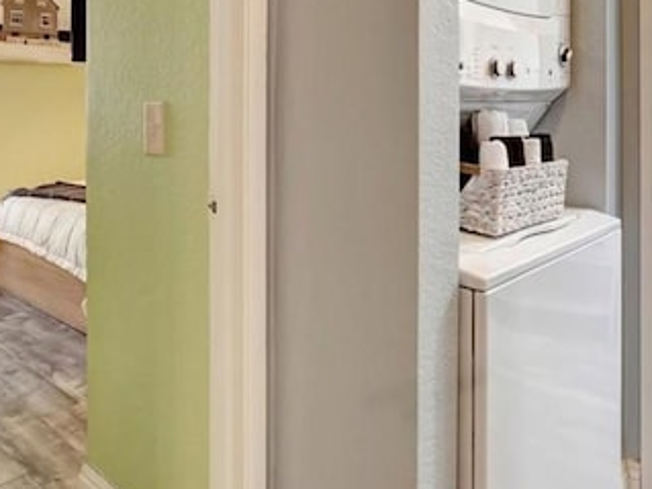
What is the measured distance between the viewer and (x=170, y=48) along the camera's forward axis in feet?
4.82

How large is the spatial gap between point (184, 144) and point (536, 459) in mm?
965

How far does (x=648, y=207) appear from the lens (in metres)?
1.73

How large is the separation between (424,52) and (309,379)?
626mm

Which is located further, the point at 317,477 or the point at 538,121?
the point at 538,121

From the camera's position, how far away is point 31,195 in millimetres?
4022

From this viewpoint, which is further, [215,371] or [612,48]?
[612,48]

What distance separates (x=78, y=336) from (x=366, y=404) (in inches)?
101

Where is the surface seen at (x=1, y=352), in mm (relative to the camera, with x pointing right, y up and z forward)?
(-1430, -472, 3200)

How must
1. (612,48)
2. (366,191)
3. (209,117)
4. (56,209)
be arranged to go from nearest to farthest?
(366,191) → (209,117) → (612,48) → (56,209)

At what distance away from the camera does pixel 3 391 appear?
9.13ft

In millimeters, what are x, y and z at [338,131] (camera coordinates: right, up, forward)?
(24, 196, 1151)

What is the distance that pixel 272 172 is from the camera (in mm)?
1289

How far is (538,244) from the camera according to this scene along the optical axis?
1318 mm

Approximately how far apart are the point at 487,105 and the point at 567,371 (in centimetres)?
70

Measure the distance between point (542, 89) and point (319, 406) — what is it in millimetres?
946

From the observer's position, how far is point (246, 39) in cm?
123

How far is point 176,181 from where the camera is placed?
58.8 inches

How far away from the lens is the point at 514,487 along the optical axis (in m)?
1.23

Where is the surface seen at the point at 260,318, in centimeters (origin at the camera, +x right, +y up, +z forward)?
(-12, -14, 130)

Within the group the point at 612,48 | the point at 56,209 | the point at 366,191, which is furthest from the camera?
the point at 56,209

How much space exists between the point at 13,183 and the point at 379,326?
431 centimetres
